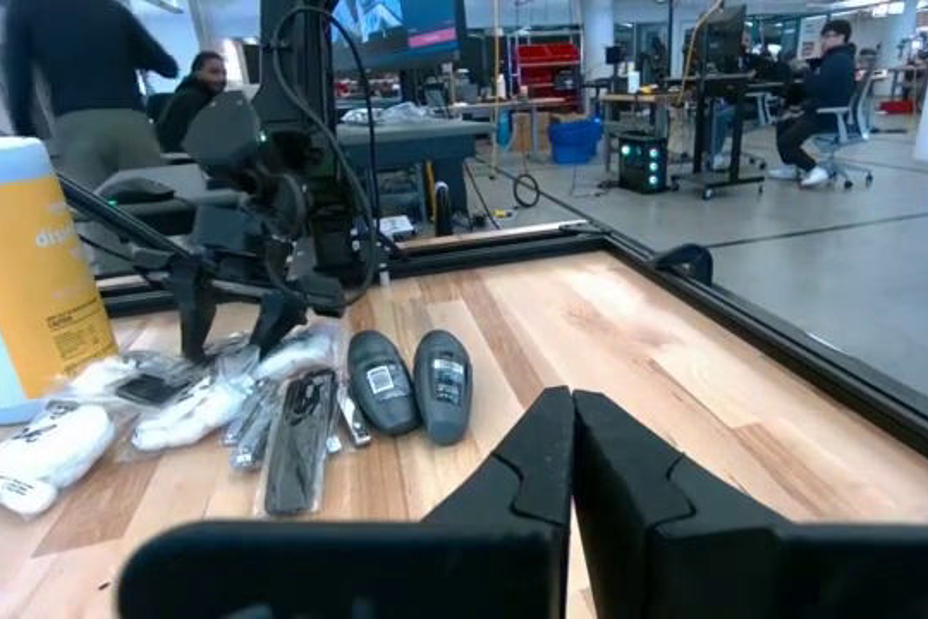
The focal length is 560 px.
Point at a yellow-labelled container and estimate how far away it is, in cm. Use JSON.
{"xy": [38, 320], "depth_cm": 43.4}
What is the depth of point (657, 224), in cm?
408.0
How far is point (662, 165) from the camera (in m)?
4.884
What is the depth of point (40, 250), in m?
0.427
